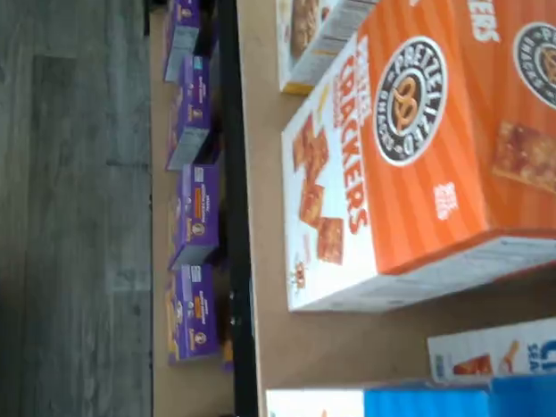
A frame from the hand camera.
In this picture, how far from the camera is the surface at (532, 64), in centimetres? It's roughly 21.5 cm from the lens.
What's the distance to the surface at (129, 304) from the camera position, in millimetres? About 1039 mm from the camera.
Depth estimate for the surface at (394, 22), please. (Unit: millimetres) That's 259 mm.
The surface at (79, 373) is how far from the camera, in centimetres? Its depth is about 97.4 cm.
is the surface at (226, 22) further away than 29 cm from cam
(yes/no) Yes
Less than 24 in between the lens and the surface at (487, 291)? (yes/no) Yes
